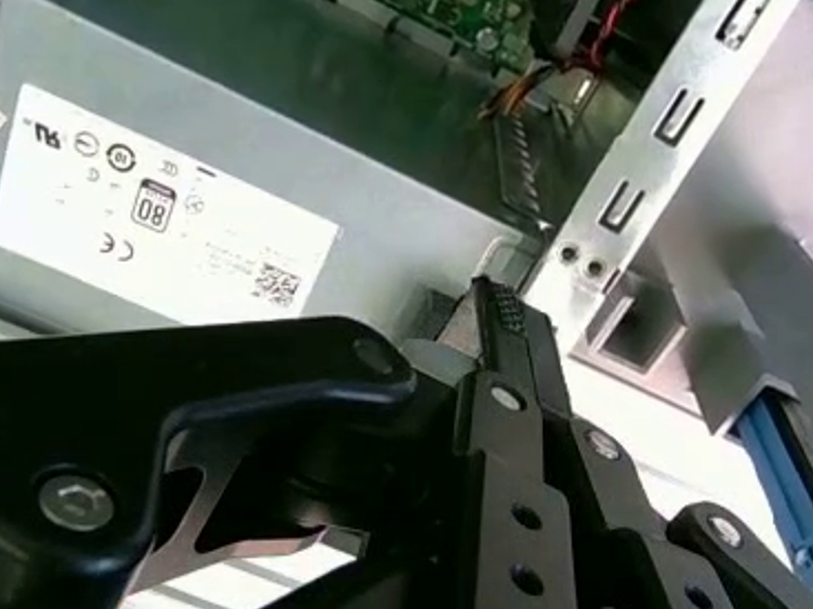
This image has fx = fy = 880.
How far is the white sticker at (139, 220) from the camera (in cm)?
20.5
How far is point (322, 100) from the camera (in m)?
0.219
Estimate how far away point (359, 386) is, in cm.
11.0
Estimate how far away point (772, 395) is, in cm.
36.3
